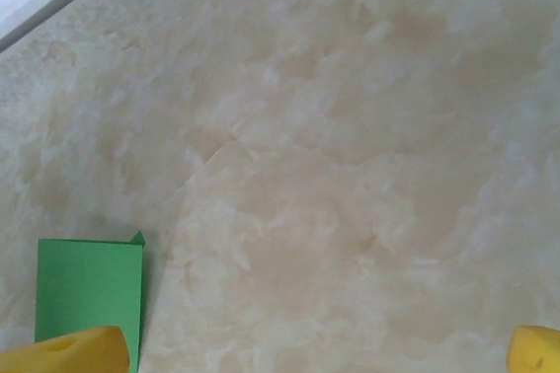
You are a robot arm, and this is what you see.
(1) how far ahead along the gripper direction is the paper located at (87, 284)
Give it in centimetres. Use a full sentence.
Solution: The forward distance from the fingertips along the approach axis to the paper located at (87, 284) is 16.3 centimetres.
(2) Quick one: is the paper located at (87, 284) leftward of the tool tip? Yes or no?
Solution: Yes
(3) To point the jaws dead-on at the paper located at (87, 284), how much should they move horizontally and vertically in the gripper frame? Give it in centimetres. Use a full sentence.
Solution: The alignment correction needed for the paper located at (87, 284) in the tool frame is 17.0 centimetres left and 10.9 centimetres down.
